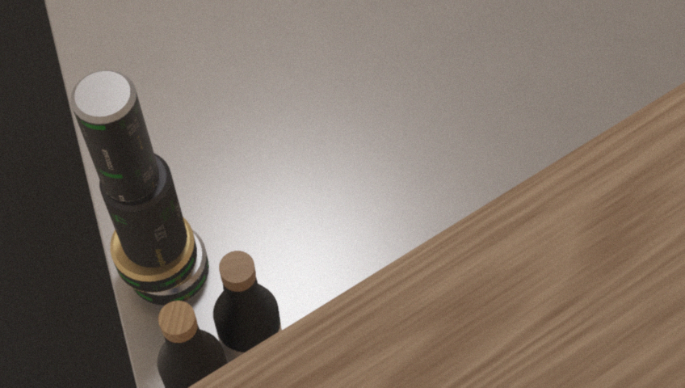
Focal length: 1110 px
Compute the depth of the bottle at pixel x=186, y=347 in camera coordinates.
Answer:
around 92.1 cm
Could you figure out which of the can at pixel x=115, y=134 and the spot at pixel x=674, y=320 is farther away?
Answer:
the can at pixel x=115, y=134
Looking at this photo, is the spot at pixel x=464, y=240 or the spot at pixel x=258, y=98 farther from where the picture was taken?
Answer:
the spot at pixel x=258, y=98
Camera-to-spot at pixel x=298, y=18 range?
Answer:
around 135.0 cm
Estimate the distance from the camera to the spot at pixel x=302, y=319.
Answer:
around 63.2 cm
